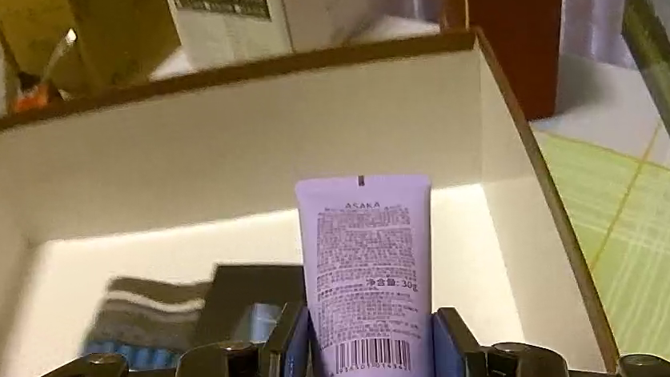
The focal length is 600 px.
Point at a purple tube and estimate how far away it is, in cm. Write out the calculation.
Location: (364, 228)
Endpoints: (316, 333), (430, 329)
Span in the image = sqrt((430 - 316)^2 + (333 - 329)^2) = 114 px
Real span ≈ 2.5 cm
Distance from the camera = focal length * real span / span in the image = 600 * 2.5 / 114 = 13.2 cm
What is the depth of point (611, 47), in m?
1.343
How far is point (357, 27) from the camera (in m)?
0.562
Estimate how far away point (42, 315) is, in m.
0.359
